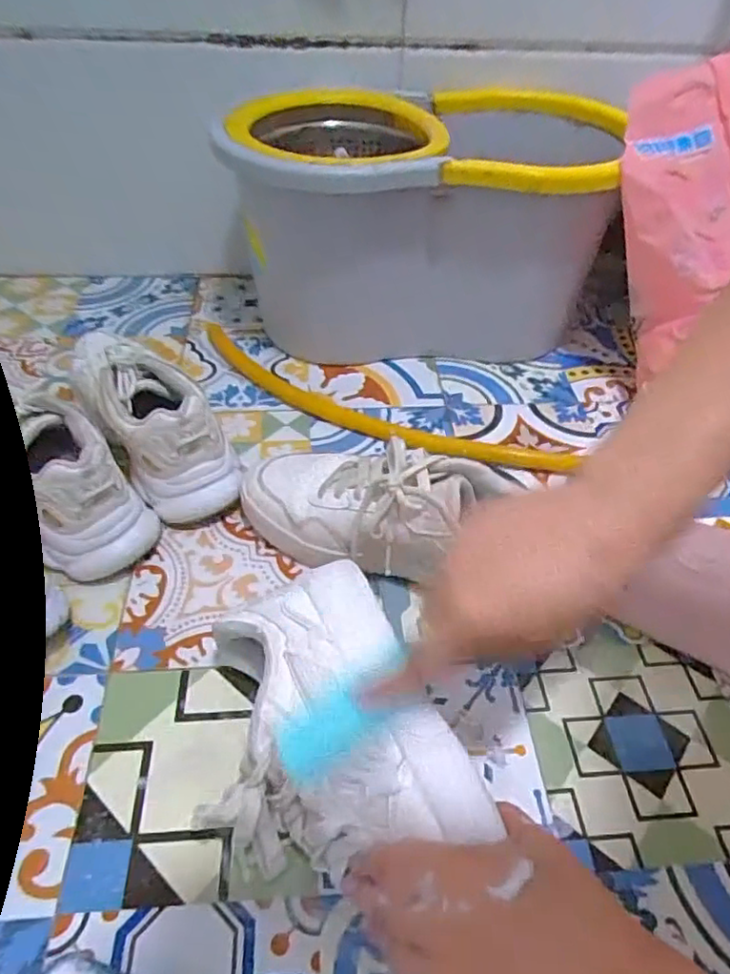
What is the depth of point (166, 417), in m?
0.556
